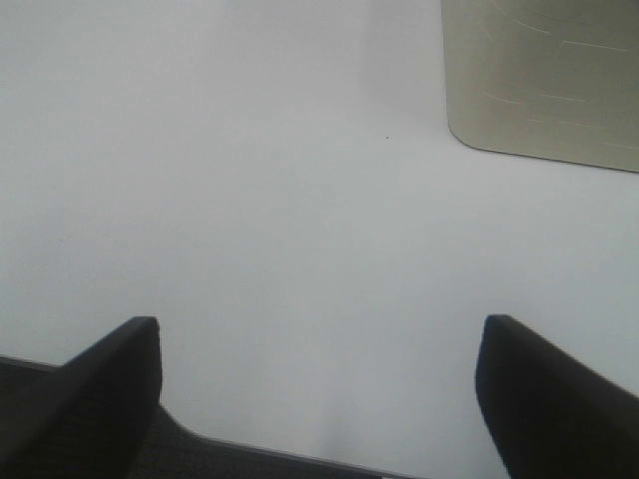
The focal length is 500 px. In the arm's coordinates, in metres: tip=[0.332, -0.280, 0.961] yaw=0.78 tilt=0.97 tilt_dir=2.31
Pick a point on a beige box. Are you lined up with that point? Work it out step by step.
Beige box: pixel (539, 79)
Going straight down, the gripper lands at: (290, 474)
Gap right in the picture ≈ 0.166 m
Gap up in the picture ≈ 0.240 m
Picture right, in the arm's axes = (cos(yaw), sin(yaw)) = (cos(0.78), sin(0.78)) = (0.711, 0.703)
Picture up, in the arm's axes = (-sin(yaw), cos(yaw)) = (-0.703, 0.711)
Move = gap right × picture right + gap up × picture up = 0.166 × (0.711, 0.703) + 0.240 × (-0.703, 0.711) = (-0.051, 0.287) m
New position = tip + move = (0.332, -0.280) + (-0.051, 0.287) = (0.281, 0.007) m
Distance to move = √((-0.051)² + 0.287²) = 0.291 m
Lined up (within 0.02 m)? 0.291 ≥ 0.02, so no
